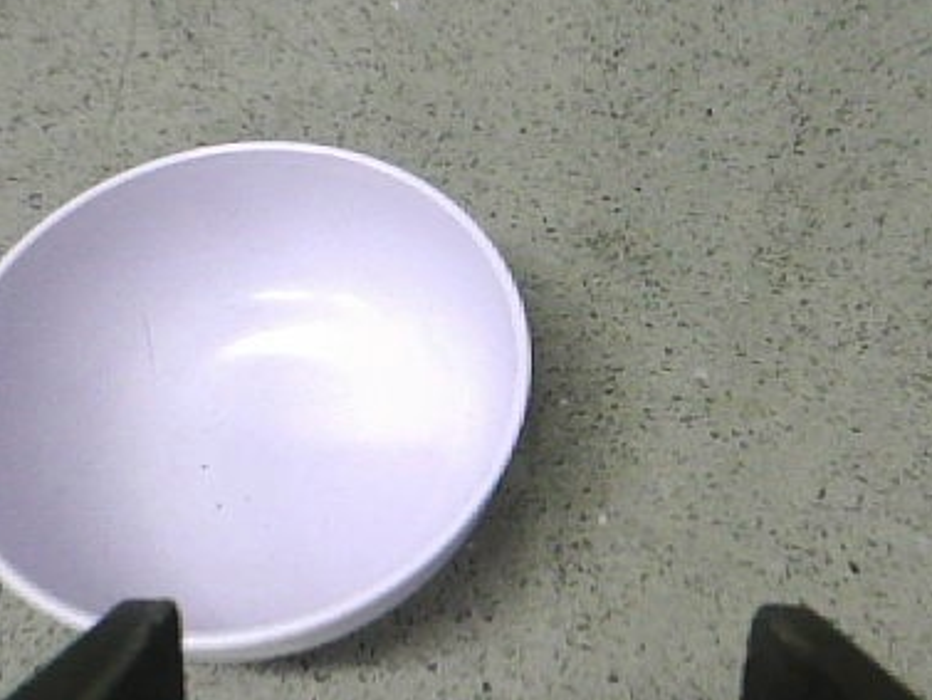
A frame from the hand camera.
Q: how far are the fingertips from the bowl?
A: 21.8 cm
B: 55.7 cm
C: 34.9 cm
A
